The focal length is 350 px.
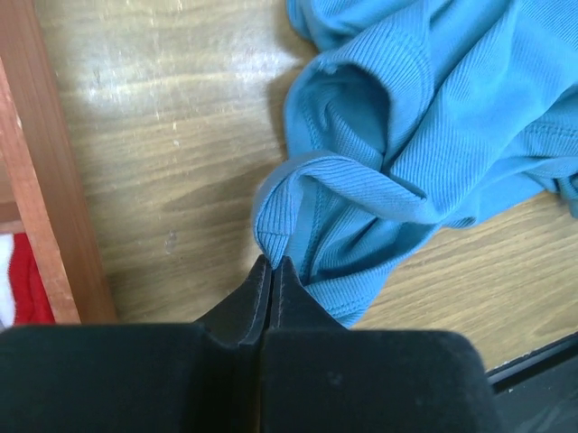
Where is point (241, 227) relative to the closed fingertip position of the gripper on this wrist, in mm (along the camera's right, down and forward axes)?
(-18, -15, 27)

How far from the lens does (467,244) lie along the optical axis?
0.755 feet

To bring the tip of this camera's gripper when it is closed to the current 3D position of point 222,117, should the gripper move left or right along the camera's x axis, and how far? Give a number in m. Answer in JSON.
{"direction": "left", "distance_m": 0.025}

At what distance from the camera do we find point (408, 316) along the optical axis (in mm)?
229

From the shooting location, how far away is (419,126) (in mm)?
156

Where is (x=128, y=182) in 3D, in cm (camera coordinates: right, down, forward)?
(-7.1, -1.7, 15.4)

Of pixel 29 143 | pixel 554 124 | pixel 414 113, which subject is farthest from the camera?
pixel 554 124

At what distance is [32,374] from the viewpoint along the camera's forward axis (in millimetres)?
31

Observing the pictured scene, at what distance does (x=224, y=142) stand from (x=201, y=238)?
0.05 meters

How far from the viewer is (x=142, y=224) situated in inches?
6.31

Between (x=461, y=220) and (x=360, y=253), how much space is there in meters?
0.06

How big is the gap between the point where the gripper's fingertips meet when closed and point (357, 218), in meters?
0.05

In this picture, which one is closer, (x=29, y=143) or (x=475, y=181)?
(x=29, y=143)

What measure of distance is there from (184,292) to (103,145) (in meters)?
0.08

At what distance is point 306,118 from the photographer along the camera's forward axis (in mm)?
166

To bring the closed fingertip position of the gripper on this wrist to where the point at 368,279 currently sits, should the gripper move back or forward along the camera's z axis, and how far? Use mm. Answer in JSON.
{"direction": "forward", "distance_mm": 29}

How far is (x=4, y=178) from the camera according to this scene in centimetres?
13.5

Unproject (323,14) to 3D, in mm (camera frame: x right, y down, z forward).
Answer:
(13, -83, 142)

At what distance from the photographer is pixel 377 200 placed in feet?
0.49

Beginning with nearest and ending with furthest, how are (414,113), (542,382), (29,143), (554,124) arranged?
(29,143) → (414,113) → (554,124) → (542,382)

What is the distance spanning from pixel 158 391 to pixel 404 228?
0.564 feet

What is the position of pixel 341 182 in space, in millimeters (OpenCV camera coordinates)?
(20, -15, 142)

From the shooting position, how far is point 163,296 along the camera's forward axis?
0.17m

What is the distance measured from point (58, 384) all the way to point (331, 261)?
165mm

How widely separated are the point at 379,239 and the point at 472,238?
0.274 feet

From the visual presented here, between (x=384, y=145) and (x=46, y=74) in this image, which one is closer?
(x=46, y=74)
